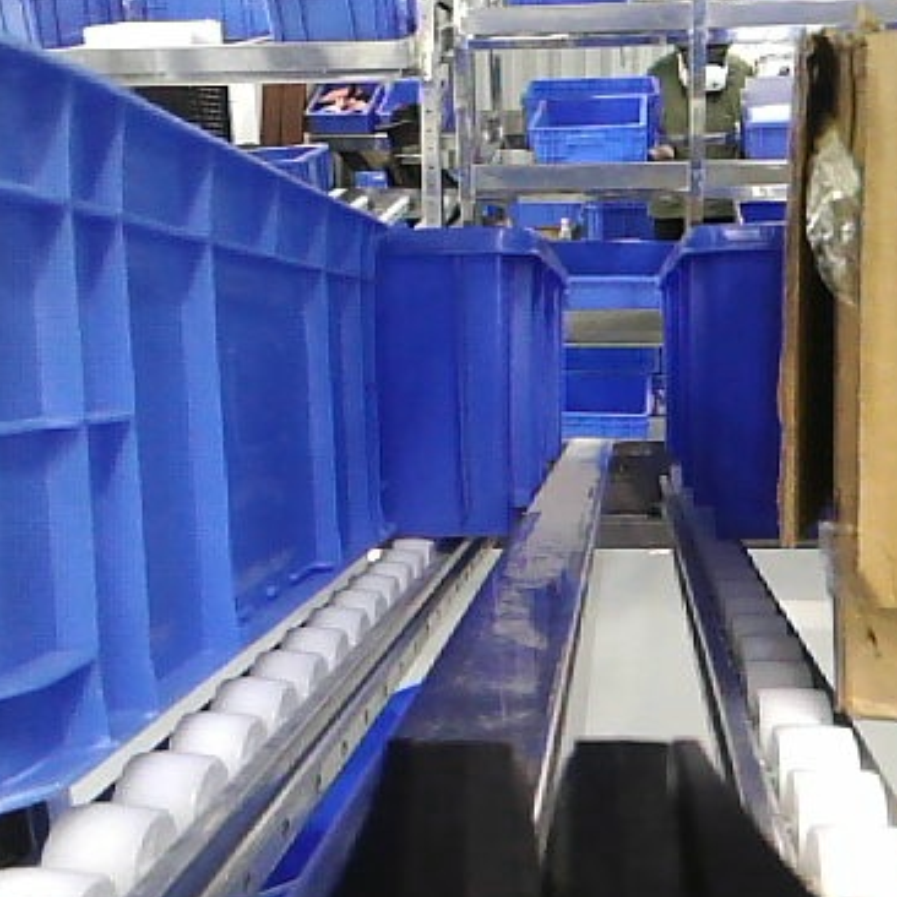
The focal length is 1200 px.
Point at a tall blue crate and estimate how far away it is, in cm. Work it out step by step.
Location: (52, 393)
Opposite edges: (72, 67), (72, 783)
Size in pixels = 783 - 67 = 716 px
Physical size ≈ 15.9 cm
Depth = focal length × physical size / size in pixels = 1200 × 15.9 / 716 = 26.6 cm
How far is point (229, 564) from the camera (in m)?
0.370
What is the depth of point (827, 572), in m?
0.353
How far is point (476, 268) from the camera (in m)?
0.644
